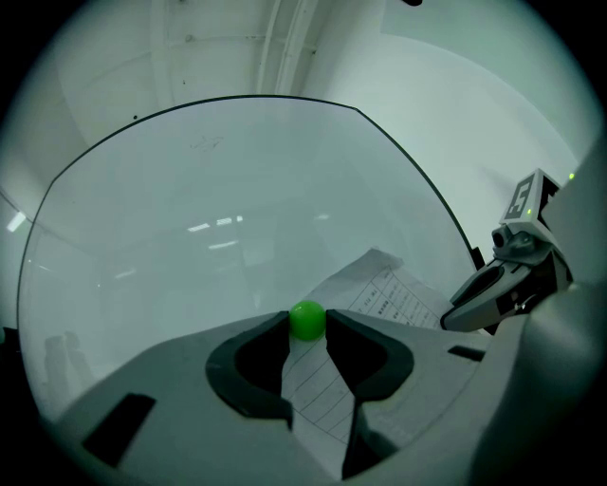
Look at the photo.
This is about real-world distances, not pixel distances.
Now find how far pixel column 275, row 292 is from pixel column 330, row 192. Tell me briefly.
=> About 13.3 cm, straight-line.
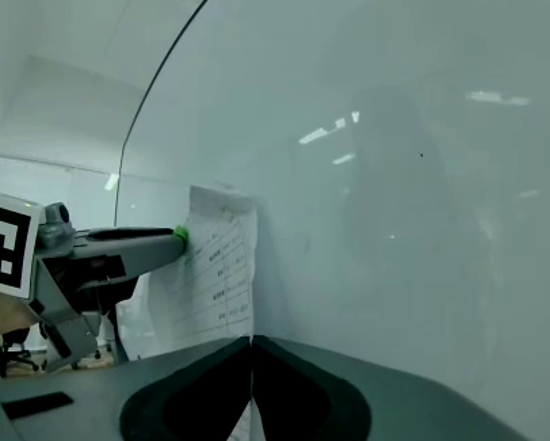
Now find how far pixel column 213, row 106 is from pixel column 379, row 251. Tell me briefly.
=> About 20.7 cm, straight-line.
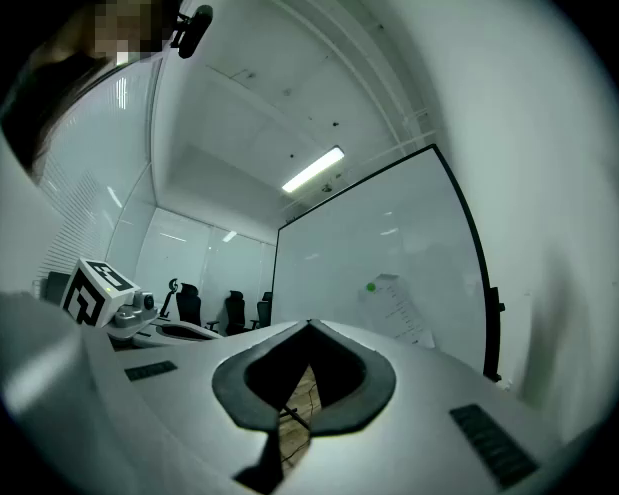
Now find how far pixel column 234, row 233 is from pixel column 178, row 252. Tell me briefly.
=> About 118.1 cm, straight-line.
